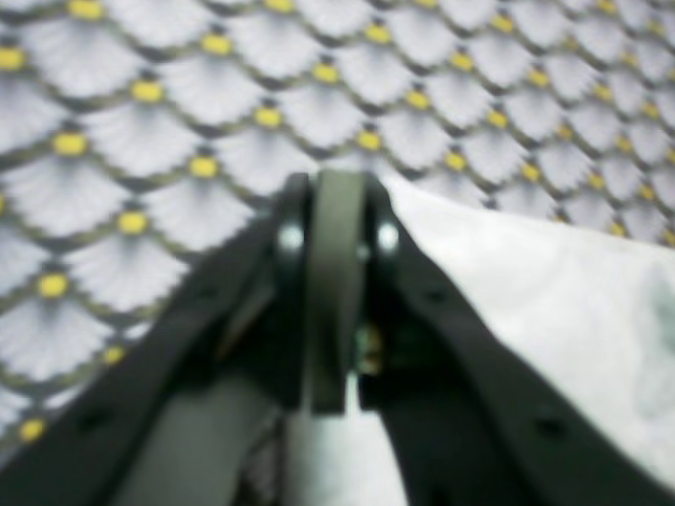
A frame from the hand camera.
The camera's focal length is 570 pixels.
Say the depth of the spot at 7,71. Give it in centimetres. 15.2 centimeters.
Which object, the spot at 88,193 or the spot at 426,129, has more distance to the camera? The spot at 426,129.
Give the 3D distance separating the spot at 661,466 and the spot at 426,129. Give it in centimetres. 15.3 centimeters.
Find the distance between the spot at 580,321 and the camera. Give it in centimetres. 19.8 centimeters.
Let me know the depth of the spot at 575,95. Give it in centimetres. 25.5 centimeters.
distance camera the spot at 139,272
Give it in centimetres. 16.8 centimeters.
Estimate the distance between the camera and the spot at 661,466. Give it in centimetres. 21.4 centimeters.
Straight-line distance, the spot at 139,272 to the spot at 580,321? Give it in centimetres. 14.6 centimeters.
